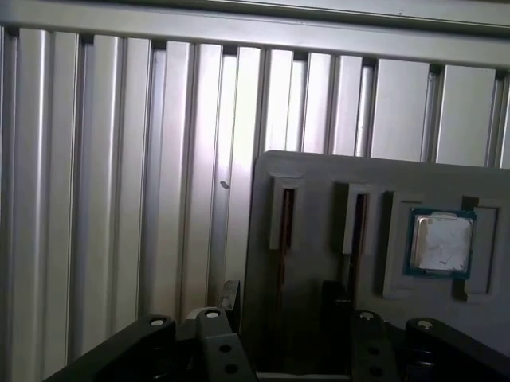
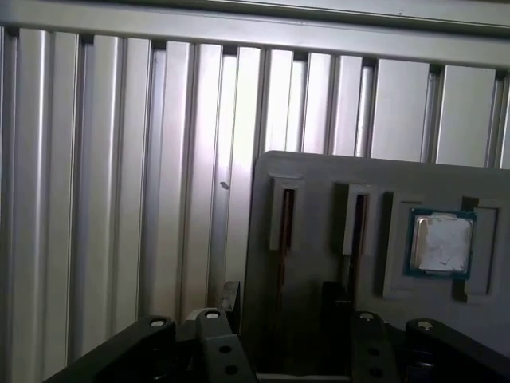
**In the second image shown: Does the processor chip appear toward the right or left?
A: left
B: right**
B

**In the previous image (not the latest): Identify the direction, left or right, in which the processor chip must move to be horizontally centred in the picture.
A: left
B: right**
A

